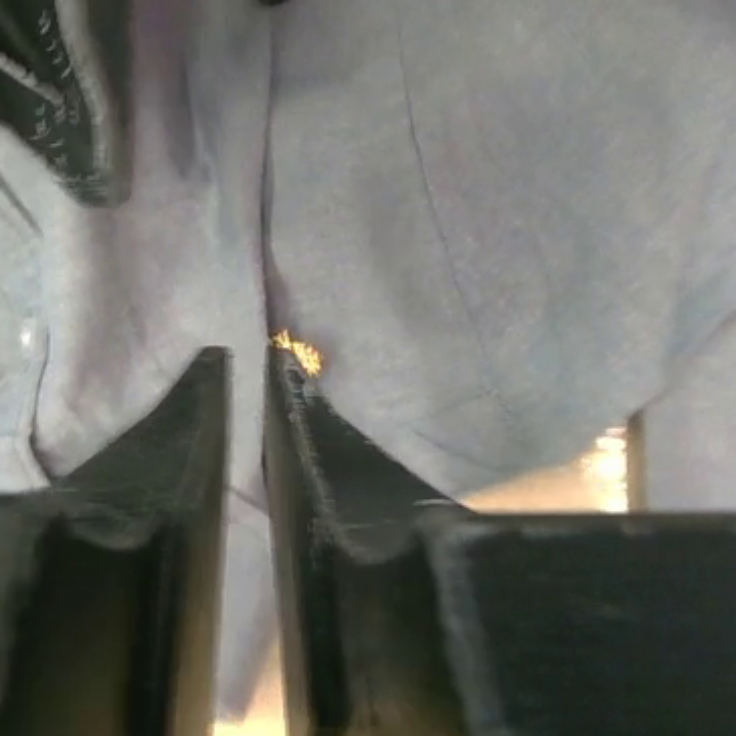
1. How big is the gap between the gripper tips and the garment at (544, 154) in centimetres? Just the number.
10.8
